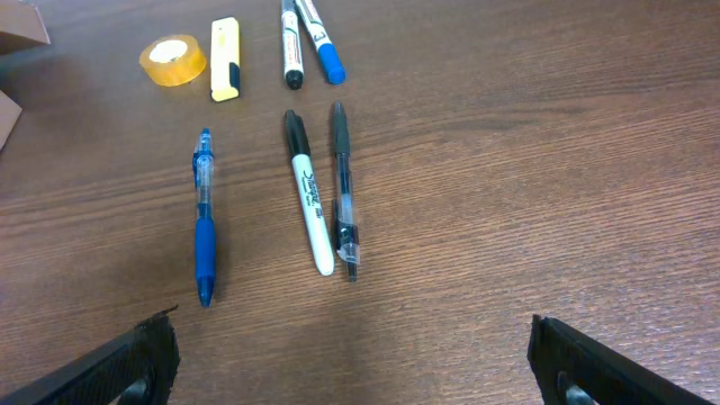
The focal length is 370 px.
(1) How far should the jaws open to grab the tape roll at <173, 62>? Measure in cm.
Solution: 5.3 cm
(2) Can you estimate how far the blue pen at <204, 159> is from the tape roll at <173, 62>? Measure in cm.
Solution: Estimated: 12.2 cm.
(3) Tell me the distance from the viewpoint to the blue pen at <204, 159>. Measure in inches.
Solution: Roughly 10.4 in.
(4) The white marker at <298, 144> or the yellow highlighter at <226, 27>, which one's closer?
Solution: The white marker is closest.
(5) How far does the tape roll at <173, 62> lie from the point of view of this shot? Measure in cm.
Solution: I'd estimate 32.3 cm.
